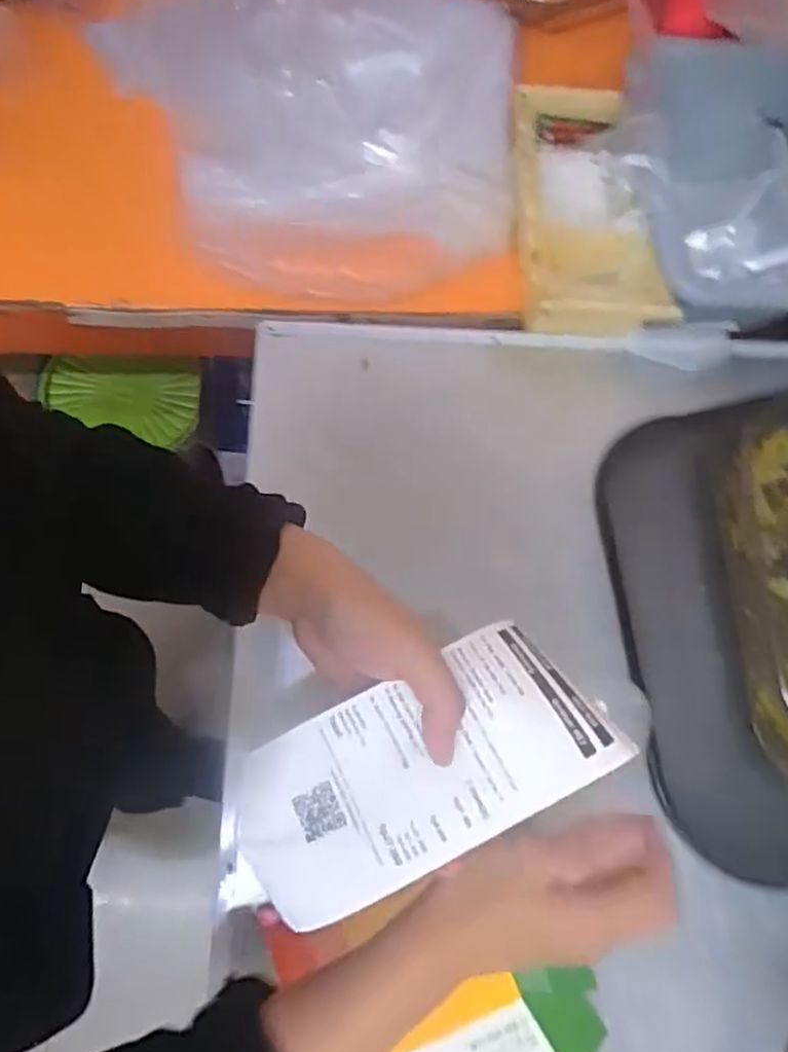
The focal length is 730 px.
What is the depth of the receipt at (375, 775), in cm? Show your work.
Opposite edges: (239, 867), (576, 689)
Real size ≈ 17.2 cm
Apparent size = √((576 − 239)² + (867 − 689)²) = 381 px
Distance from the camera = focal length × real size ÷ apparent size = 730 × 17.2 ÷ 381 = 33.0 cm
